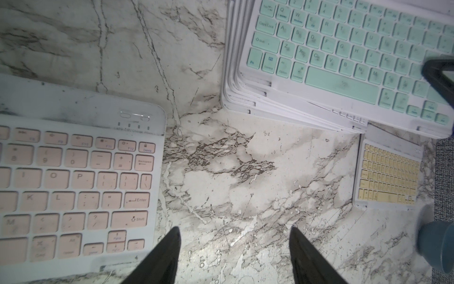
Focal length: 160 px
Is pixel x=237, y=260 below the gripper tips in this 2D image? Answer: yes
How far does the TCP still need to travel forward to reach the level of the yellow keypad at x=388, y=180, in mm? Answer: 209 mm
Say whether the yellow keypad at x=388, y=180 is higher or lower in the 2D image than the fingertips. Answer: higher
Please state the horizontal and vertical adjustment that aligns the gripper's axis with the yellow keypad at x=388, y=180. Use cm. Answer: 34 cm right, 13 cm down
